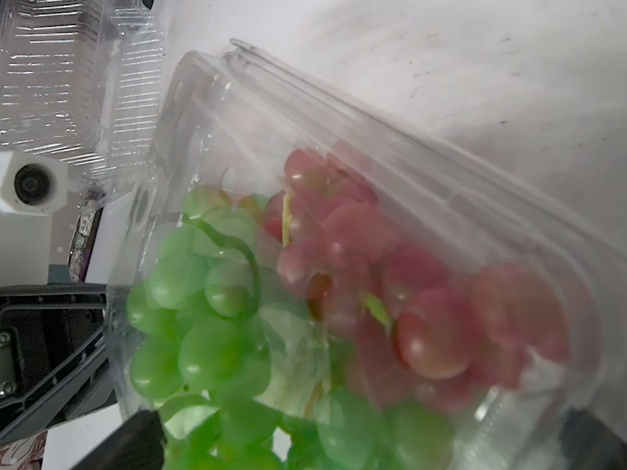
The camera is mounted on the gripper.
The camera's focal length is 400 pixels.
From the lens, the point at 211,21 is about 0.33 m away.
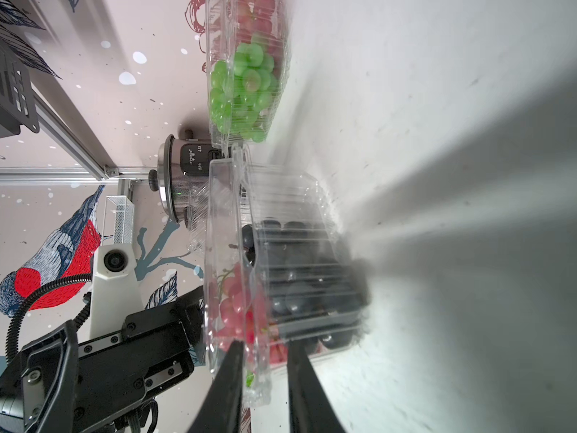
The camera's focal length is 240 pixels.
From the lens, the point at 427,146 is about 0.09 m away.
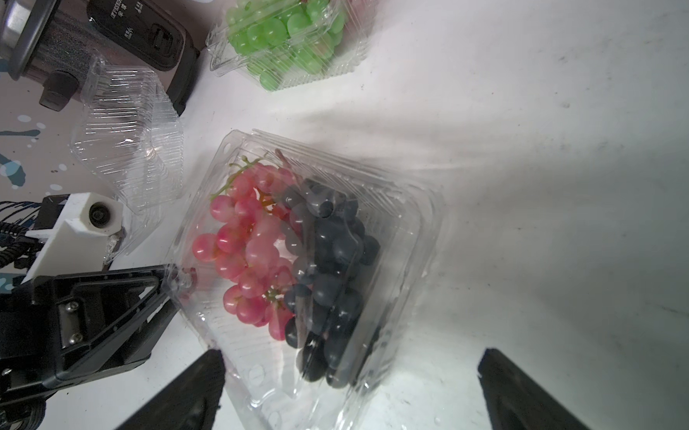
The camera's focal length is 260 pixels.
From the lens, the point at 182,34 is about 0.43 m away.
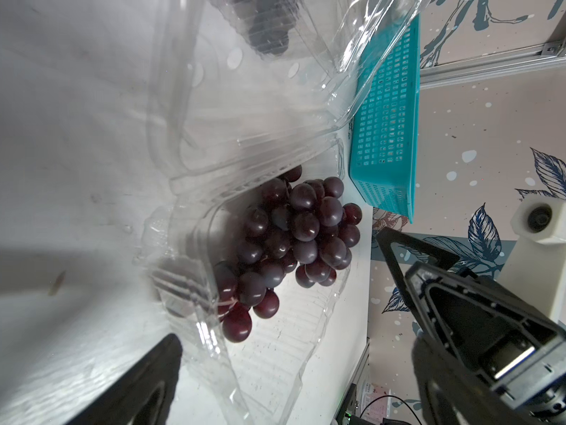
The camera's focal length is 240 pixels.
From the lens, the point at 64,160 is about 0.09 m away.
